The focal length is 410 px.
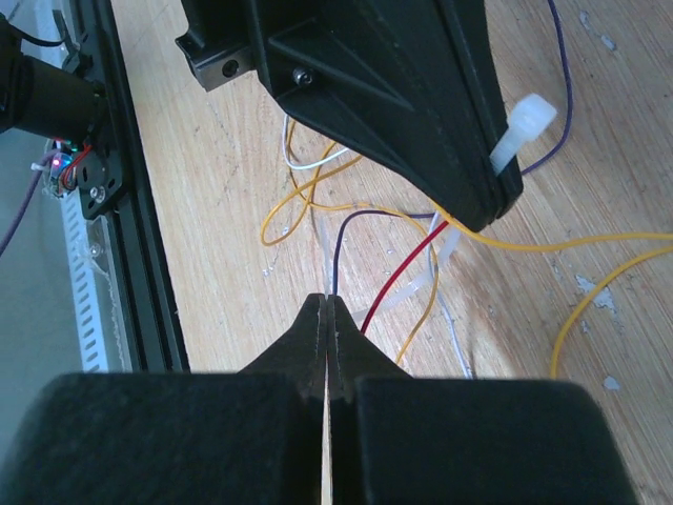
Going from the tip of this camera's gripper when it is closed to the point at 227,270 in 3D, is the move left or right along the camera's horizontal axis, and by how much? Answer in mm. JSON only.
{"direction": "left", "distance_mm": 71}

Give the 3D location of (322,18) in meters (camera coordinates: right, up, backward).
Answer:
(-0.005, 0.066, -0.115)

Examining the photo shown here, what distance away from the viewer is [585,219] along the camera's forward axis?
171 mm

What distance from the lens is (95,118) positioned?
375mm

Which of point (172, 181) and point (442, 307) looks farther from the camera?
point (172, 181)

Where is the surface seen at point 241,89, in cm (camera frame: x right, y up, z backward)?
(-7.1, 12.0, -29.8)

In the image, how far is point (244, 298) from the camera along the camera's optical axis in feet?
0.894

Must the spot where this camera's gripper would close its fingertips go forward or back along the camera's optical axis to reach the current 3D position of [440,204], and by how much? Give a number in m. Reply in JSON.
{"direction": "back", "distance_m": 0.029}

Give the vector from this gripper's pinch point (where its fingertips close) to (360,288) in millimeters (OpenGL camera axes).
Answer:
(17, 0, -77)

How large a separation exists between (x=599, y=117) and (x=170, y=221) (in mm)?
289

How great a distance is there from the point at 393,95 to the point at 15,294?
52.7cm

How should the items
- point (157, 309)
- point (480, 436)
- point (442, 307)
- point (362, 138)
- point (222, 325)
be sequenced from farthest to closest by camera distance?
point (157, 309) → point (222, 325) → point (442, 307) → point (362, 138) → point (480, 436)

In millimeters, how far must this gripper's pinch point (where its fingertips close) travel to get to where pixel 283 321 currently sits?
109

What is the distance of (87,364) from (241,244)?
0.663 ft

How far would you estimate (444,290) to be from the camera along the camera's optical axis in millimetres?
201

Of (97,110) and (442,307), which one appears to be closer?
(442,307)

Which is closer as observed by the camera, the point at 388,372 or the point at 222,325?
the point at 388,372

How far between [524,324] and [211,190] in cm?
22.7

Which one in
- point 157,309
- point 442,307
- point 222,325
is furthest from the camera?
point 157,309

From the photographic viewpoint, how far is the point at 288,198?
0.260 meters

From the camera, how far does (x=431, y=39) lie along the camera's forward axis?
90mm

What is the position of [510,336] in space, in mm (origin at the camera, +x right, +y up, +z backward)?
(76, -36, -182)

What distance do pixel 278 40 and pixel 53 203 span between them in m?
0.428

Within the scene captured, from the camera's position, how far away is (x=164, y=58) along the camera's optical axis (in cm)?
35.9

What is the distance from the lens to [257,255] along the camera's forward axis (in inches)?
10.63

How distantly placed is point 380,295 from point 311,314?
0.104 m

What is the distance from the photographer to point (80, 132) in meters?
0.372
